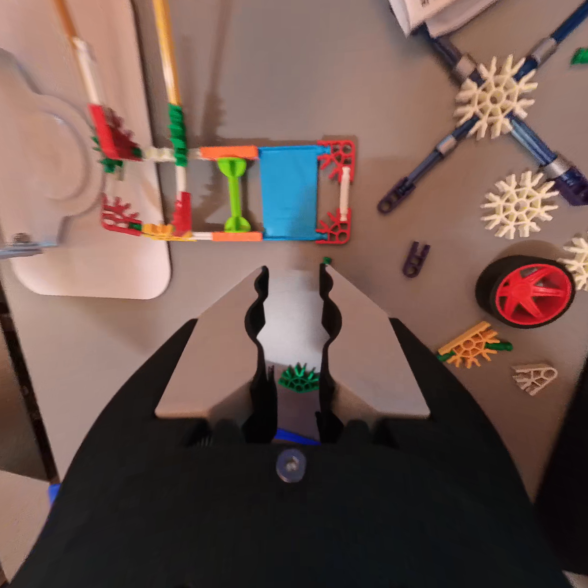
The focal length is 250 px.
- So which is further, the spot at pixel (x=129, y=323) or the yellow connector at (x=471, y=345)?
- The spot at pixel (x=129, y=323), I'd say.
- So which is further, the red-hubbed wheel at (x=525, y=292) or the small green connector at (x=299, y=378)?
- The small green connector, I'd say.
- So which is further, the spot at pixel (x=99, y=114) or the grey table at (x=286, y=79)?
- The grey table at (x=286, y=79), I'd say.
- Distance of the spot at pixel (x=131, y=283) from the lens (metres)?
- It's roughly 0.217 m from the lens.
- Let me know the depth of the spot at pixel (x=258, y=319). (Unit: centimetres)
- It's about 10.5 cm away.
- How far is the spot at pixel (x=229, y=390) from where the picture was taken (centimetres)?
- Estimated at 6.7 cm.
